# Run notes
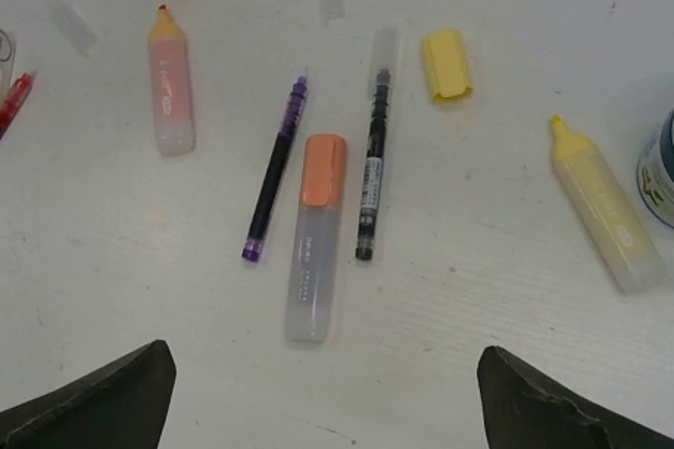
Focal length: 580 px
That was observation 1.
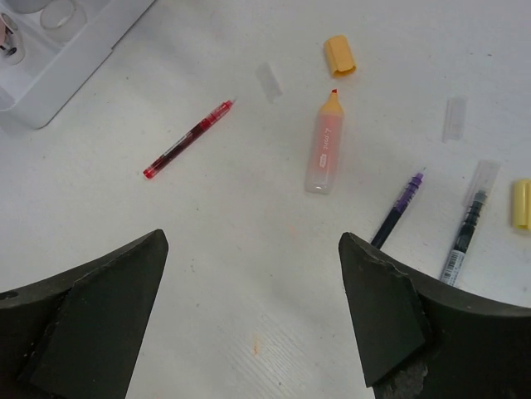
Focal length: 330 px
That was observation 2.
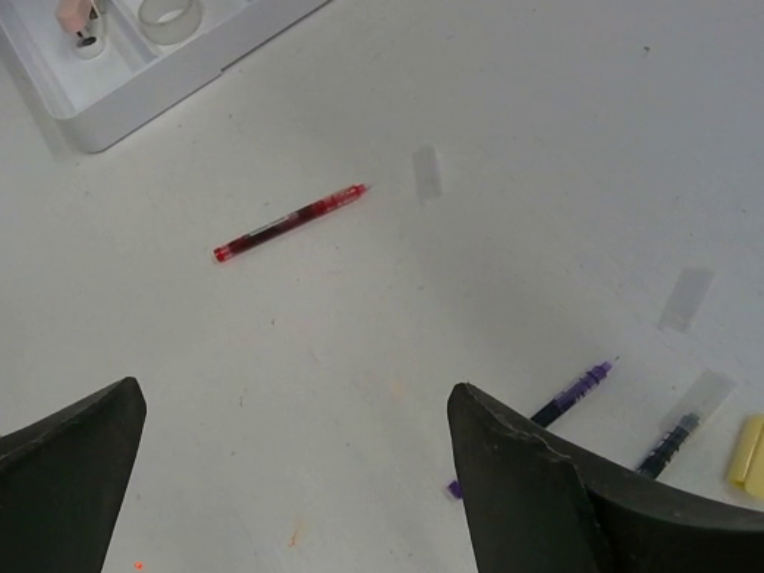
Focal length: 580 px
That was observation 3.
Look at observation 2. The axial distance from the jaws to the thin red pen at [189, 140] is 17.7 centimeters.
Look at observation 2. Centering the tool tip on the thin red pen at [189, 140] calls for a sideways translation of 7.3 centimeters to the left.
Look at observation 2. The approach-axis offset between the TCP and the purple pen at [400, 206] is 9.0 centimeters.
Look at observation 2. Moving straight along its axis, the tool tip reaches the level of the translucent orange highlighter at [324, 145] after 14.5 centimeters.
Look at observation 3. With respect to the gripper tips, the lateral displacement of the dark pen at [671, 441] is 19.4 centimeters to the right.
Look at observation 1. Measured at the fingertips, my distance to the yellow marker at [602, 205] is 20.7 centimeters.
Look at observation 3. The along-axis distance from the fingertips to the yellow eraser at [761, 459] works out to 5.0 centimeters.
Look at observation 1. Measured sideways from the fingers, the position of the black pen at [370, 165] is 1.7 centimeters to the right.
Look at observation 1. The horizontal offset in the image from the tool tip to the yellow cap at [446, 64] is 5.9 centimeters to the right.
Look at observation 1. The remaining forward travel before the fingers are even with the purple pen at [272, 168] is 18.8 centimeters.
